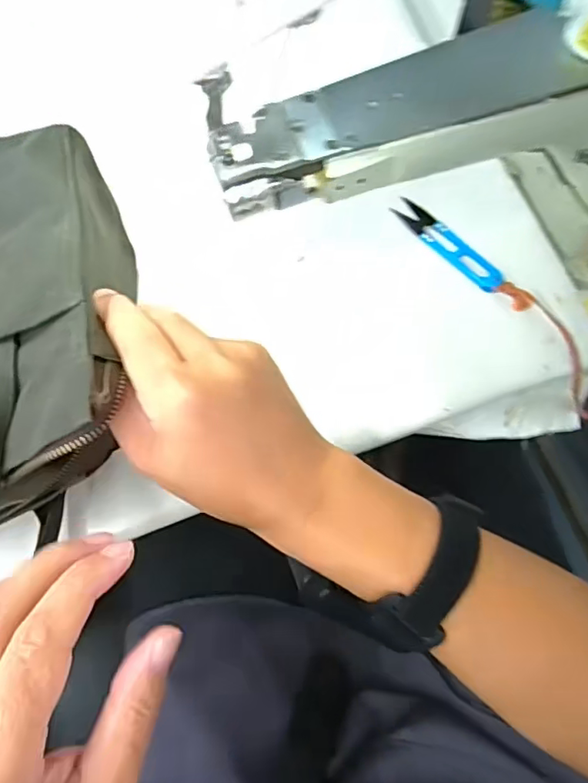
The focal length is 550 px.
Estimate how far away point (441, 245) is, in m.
0.41
